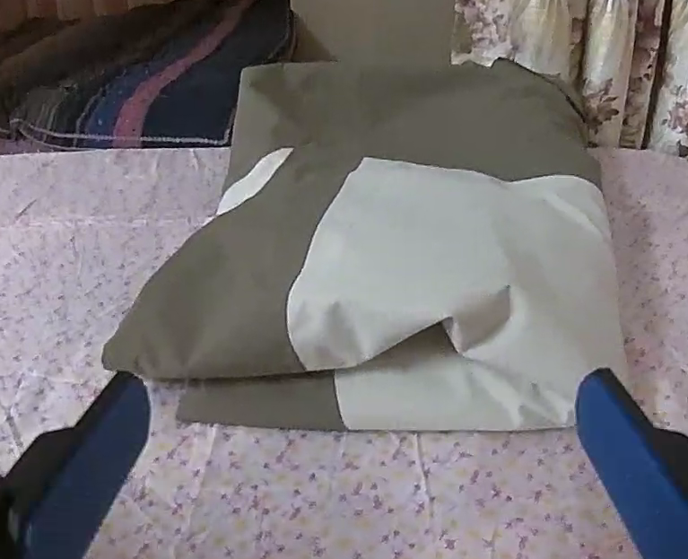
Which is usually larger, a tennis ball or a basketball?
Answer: A basketball
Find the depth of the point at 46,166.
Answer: 55.8 centimetres.
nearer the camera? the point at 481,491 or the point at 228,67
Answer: The point at 481,491.
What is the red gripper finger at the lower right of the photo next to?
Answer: That finger is blue, beside folded fabric
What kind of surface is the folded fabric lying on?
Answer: A pink floral cloth
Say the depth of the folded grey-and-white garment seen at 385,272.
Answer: 24.5 centimetres.
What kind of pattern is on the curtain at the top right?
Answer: Floral
